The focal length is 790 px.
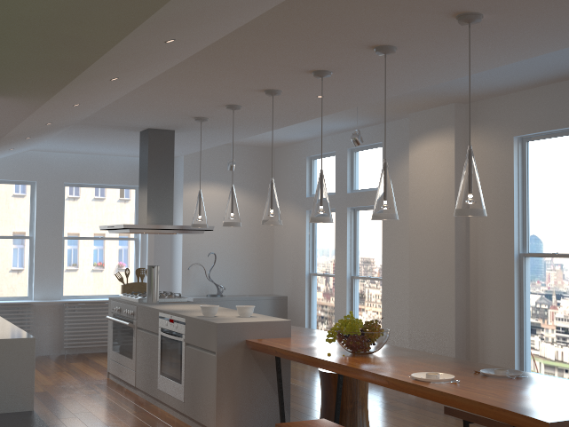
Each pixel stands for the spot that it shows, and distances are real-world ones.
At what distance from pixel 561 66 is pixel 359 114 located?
98.2 inches

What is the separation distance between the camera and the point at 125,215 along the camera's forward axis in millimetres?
10437

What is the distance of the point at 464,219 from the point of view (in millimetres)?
7205

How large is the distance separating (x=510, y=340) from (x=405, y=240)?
67.8 inches

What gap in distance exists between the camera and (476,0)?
362 cm

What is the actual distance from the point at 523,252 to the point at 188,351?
2.92 meters

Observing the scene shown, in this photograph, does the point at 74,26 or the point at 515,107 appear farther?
the point at 515,107

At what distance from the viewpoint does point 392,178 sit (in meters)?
8.24

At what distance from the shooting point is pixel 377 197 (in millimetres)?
4456

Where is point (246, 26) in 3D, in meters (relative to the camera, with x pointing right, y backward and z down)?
(-0.20, -4.09, -0.98)

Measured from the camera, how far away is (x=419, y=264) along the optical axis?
7600 mm

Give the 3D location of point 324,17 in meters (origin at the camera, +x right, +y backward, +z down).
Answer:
(0.20, -3.92, -0.98)

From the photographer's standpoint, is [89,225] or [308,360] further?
[89,225]

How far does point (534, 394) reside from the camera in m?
3.68

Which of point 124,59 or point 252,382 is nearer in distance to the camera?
point 124,59

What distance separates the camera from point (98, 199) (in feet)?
33.7

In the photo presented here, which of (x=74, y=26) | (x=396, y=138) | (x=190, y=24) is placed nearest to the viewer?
(x=74, y=26)

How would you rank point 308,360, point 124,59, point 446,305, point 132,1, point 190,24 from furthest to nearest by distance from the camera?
point 446,305, point 308,360, point 124,59, point 190,24, point 132,1

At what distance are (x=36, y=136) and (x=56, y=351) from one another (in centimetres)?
336

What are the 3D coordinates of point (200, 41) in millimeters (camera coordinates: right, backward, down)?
(-451, -4200, -922)

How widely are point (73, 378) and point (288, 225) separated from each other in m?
3.48

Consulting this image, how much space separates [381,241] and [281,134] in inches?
71.1

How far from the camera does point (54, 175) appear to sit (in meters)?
9.89
